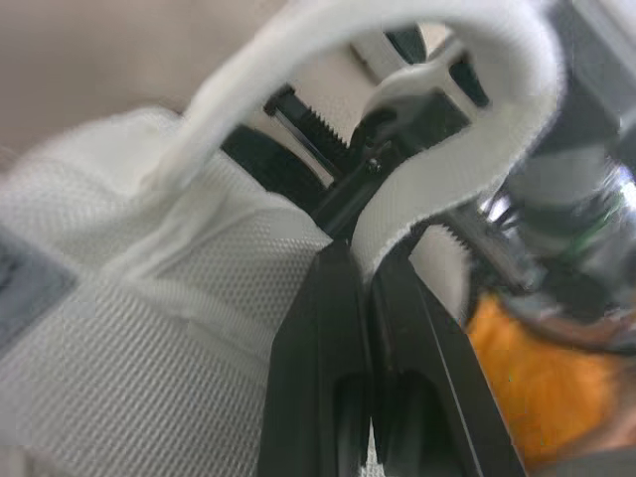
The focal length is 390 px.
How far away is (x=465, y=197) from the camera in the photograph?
0.074 metres

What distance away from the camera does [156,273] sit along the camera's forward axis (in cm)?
7.4

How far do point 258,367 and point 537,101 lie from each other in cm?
7.0

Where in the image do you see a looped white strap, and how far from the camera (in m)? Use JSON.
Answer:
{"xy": [467, 169], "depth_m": 0.074}

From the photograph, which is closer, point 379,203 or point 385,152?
point 379,203

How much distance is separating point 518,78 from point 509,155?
13 millimetres

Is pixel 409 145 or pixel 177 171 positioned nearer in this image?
pixel 177 171

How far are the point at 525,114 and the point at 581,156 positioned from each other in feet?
0.217

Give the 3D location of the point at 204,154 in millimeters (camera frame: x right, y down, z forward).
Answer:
(-23, -16, 78)

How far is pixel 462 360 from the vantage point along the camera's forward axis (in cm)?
6.0

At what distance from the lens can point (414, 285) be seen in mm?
71

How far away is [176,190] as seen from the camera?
80mm

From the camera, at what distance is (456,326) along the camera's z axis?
66 millimetres

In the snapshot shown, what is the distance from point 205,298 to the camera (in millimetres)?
78

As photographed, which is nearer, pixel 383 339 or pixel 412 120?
pixel 383 339

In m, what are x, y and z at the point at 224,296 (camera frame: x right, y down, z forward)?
(-0.020, 0.012, 0.081)

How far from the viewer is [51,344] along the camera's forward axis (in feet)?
0.212
